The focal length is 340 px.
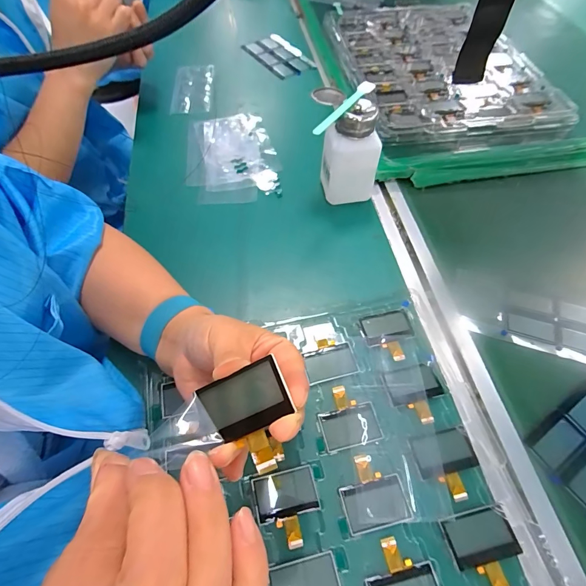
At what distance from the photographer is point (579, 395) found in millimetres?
296

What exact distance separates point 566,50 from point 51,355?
0.89 m

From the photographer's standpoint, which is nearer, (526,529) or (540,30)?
(526,529)

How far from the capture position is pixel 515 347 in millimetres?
322

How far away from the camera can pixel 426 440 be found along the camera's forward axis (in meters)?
0.27

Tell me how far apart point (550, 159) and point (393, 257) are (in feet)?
0.89

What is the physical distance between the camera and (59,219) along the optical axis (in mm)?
275

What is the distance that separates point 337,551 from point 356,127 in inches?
14.22

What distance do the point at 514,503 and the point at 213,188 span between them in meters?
0.42

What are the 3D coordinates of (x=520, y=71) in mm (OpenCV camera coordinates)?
(333, -322, 533)

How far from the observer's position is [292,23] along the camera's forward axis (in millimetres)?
690

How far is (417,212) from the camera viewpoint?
1.395ft

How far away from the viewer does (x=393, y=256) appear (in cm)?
37.4

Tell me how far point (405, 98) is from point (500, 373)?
385 mm

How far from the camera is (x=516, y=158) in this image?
451mm

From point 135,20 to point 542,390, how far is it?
63.5cm

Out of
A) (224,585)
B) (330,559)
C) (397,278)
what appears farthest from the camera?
(397,278)

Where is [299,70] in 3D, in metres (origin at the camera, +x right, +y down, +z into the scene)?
(0.009, -0.368, 0.590)

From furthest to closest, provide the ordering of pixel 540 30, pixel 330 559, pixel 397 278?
pixel 540 30 → pixel 397 278 → pixel 330 559

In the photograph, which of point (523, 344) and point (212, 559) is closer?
point (212, 559)

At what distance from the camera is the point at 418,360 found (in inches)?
11.91

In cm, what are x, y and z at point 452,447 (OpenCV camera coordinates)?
(12.4, 12.1, 26.4)

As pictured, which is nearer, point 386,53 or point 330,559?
point 330,559
